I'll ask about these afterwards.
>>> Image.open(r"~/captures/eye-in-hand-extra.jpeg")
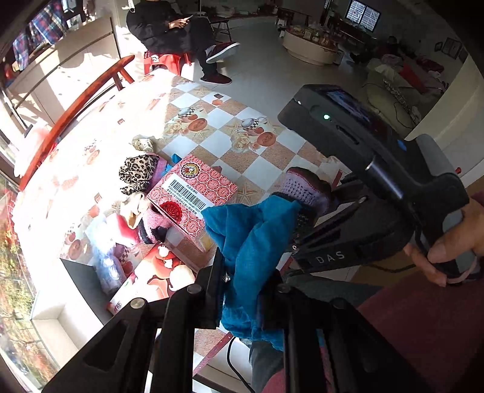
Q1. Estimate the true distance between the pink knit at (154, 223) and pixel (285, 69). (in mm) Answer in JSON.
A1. {"value_mm": 2123}

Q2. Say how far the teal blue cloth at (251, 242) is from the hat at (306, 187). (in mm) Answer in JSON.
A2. {"value_mm": 106}

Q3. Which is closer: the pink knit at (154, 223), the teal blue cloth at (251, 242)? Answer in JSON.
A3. {"value": "teal blue cloth"}

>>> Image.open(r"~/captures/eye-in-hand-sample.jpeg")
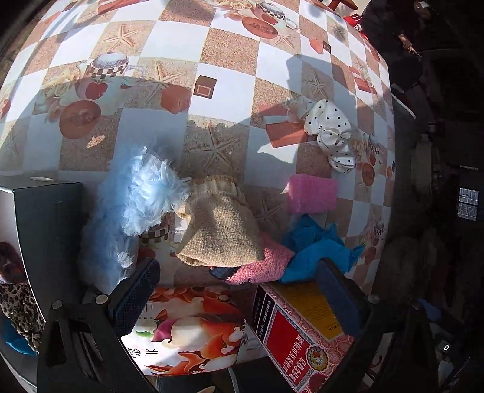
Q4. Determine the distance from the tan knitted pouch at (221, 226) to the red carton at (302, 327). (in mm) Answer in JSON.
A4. {"value_mm": 103}

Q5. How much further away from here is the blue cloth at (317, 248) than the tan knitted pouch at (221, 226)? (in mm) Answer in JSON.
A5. {"value_mm": 33}

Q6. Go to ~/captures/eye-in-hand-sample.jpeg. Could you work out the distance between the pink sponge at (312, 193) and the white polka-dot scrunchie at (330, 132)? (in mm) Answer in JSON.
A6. {"value_mm": 72}

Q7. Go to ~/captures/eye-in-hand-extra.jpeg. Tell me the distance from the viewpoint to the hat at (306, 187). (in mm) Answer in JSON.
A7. {"value_mm": 167}

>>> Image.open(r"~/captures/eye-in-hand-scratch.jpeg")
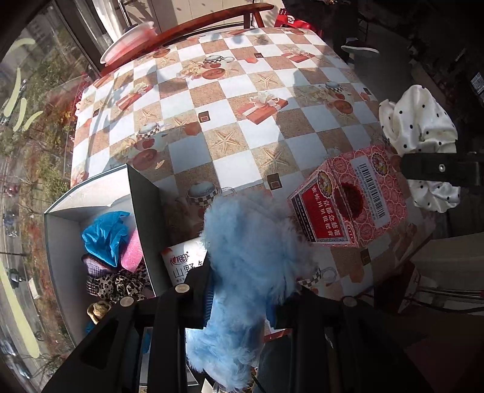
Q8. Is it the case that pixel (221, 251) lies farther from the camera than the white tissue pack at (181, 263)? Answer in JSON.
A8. {"value": false}

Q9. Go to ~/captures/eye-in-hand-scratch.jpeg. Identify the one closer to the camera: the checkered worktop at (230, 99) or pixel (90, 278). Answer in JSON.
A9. {"value": "pixel (90, 278)"}

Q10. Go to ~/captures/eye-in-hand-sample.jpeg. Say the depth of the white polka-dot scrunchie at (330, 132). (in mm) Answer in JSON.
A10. {"value_mm": 170}

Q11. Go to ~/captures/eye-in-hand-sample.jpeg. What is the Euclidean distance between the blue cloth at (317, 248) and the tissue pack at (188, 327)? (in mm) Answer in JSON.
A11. {"value_mm": 135}

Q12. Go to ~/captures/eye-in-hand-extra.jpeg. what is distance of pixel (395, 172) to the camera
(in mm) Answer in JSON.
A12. {"value_mm": 65}

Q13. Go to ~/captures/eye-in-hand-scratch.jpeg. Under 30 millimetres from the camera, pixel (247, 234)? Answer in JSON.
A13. {"value": false}

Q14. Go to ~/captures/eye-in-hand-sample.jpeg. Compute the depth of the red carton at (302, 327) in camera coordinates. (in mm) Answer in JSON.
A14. {"value_mm": 118}

